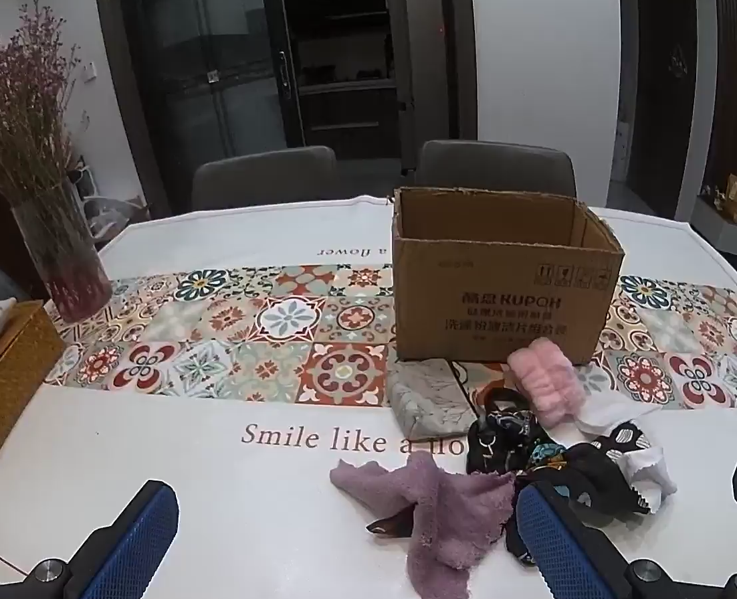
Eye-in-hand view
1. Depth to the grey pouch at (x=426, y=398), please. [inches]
15.6 inches
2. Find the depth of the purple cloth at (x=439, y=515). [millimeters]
282 millimeters
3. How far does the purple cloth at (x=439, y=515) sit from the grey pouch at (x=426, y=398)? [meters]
0.133 meters
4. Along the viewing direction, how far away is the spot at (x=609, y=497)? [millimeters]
266 millimeters
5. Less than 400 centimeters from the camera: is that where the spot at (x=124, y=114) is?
Yes
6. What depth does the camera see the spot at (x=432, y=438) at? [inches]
14.8 inches
